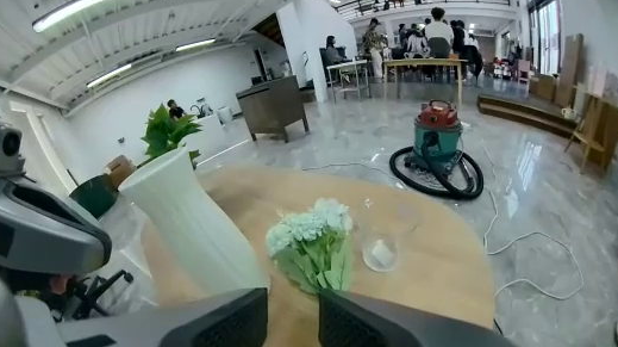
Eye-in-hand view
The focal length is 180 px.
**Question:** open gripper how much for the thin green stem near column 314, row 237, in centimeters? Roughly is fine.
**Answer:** Something like 11 cm.

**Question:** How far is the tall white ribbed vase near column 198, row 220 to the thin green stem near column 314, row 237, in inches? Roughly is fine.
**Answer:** Somewhere around 6 in.

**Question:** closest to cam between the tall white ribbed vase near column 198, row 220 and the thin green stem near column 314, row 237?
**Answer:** The tall white ribbed vase is nearer.

